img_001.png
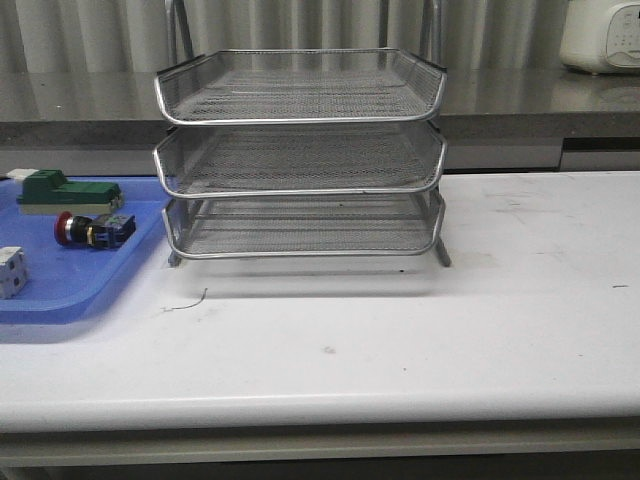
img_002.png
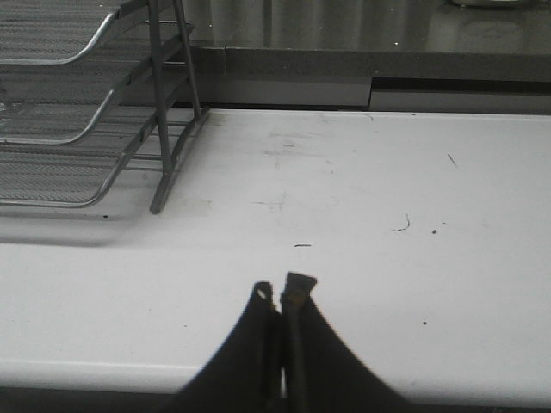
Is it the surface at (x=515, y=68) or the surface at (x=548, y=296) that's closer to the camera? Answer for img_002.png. surface at (x=548, y=296)
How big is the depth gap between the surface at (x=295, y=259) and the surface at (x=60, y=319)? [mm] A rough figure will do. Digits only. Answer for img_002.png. 60
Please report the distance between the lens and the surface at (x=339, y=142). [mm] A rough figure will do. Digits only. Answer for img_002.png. 579
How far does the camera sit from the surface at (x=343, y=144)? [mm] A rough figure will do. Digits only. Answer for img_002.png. 572
